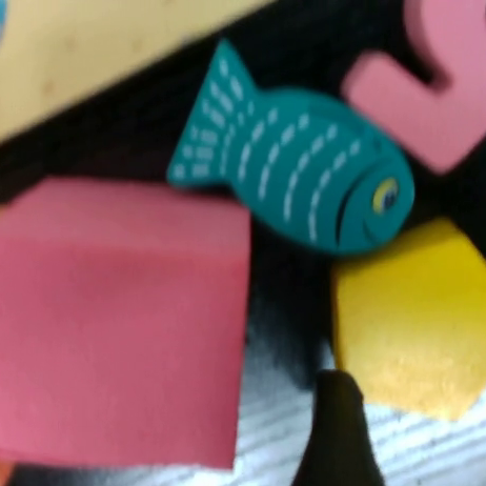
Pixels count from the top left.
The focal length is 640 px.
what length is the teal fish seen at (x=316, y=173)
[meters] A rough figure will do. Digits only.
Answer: 0.04
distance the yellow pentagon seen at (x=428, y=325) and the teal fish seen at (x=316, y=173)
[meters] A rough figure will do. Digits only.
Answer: 0.03
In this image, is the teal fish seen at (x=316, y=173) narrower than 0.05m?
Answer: Yes
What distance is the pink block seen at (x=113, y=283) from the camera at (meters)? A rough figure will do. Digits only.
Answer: 0.09
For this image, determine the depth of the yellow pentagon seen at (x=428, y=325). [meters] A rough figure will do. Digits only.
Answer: 0.12
